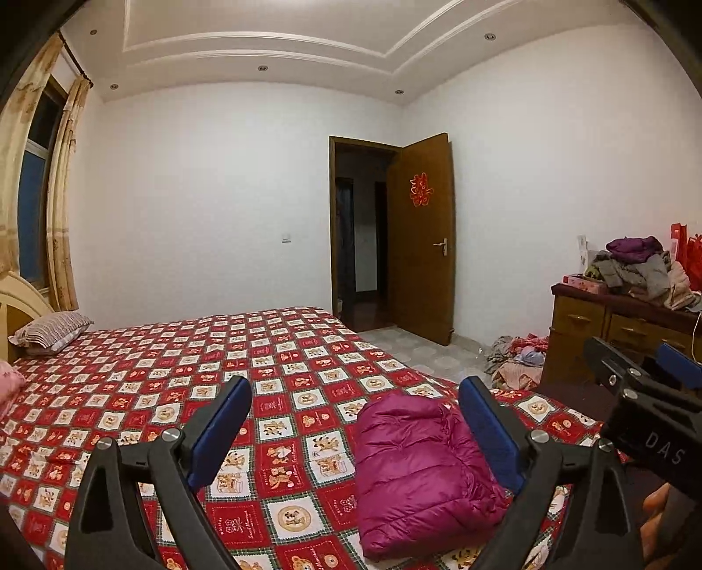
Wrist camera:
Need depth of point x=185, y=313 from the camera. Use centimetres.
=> It's 197.3 centimetres away.
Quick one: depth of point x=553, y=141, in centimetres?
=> Looks like 115.8 centimetres.
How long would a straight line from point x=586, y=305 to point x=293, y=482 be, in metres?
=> Approximately 1.239 metres.
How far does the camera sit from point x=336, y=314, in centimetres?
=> It's 270.5 centimetres away.
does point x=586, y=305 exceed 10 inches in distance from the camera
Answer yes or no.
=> Yes
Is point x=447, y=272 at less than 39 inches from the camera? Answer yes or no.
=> No
